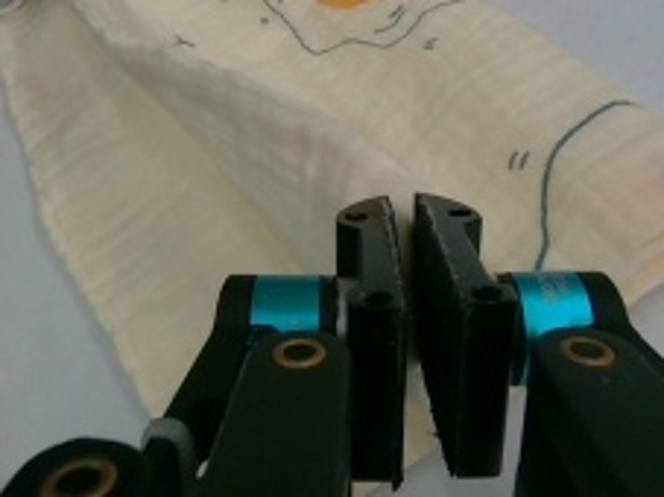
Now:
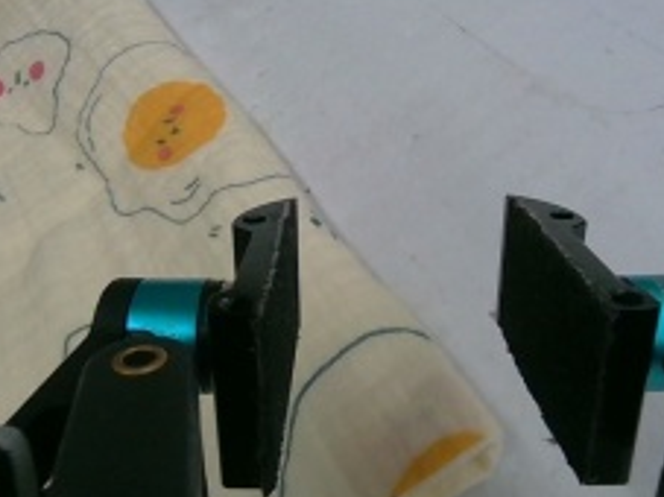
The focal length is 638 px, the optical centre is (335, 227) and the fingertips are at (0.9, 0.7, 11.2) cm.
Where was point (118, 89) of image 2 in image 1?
out of view
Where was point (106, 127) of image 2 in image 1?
out of view
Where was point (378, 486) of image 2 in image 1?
[655, 217]
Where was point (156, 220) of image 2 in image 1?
[359, 49]
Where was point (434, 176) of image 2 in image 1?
[621, 14]
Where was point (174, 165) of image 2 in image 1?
out of view
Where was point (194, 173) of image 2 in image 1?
[398, 2]
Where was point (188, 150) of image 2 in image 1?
out of view
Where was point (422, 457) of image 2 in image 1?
out of view
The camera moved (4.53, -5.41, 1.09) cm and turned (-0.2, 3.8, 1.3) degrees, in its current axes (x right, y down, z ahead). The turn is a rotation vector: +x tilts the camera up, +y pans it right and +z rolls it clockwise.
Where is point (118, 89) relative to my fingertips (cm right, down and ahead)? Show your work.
In image 1: out of view, so can't triangulate
Estimated depth ≈ 21.5 cm
Right of the camera = (x − centre x) × depth / focal length = (118 − 335) × 21.5 / 638 = -7.3 cm
Down from the camera = (y − centre y) × depth / focal length = (89 − 227) × 21.5 / 638 = -4.7 cm
Offset = (right, down, depth) − fingertips = (-7.3, -4.7, 21.5) − (0.9, 0.7, 11.2) = (-8.2, -5.4, 10.3) cm
Between the fingers? no
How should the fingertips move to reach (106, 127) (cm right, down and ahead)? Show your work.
In image 1: out of view, so can't triangulate
Estimated depth ≈ 21.4 cm
Right of the camera = (x − centre x) × depth / focal length = (106 − 335) × 21.4 / 638 = -7.7 cm
Down from the camera = (y − centre y) × depth / focal length = (127 − 227) × 21.4 / 638 = -3.4 cm
Offset = (right, down, depth) − fingertips = (-7.7, -3.4, 21.4) − (0.9, 0.7, 11.2) = (-8.6, -4.1, 10.2) cm
Between the fingers? no
